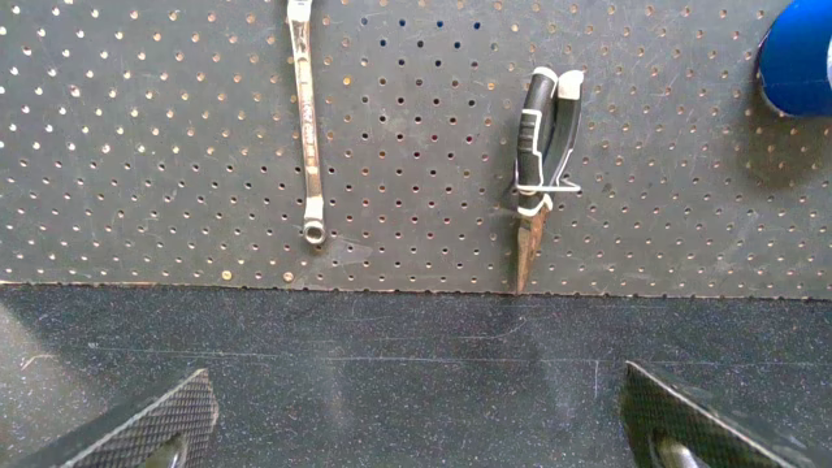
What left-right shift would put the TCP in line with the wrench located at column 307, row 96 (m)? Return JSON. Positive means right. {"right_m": -0.083}
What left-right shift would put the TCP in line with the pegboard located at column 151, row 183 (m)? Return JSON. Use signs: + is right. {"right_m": -0.215}
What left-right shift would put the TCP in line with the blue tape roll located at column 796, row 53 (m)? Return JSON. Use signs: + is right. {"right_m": 0.243}
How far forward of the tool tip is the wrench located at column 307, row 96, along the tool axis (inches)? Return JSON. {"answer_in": 8.9}
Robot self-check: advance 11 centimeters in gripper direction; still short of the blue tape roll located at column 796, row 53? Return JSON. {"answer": true}
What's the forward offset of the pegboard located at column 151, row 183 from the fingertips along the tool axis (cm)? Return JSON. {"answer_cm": 22.8}
